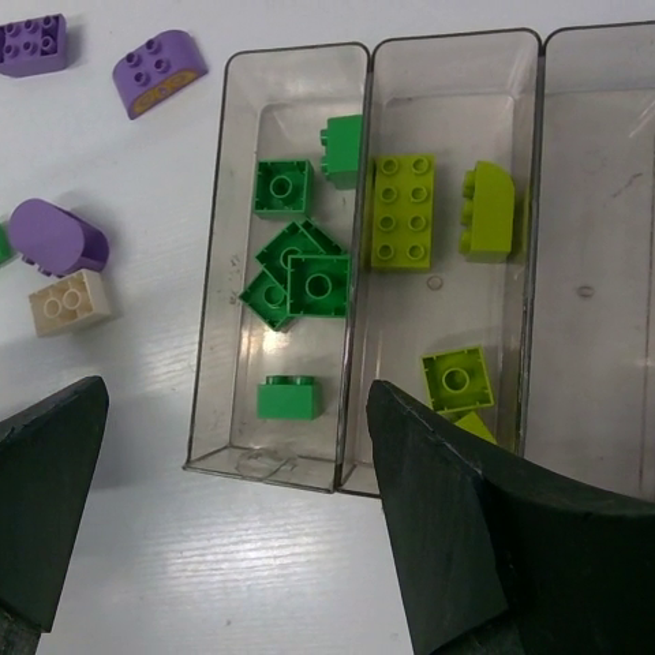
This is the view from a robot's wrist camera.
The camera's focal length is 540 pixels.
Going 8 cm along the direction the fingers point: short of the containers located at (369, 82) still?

yes

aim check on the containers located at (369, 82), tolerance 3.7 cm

no

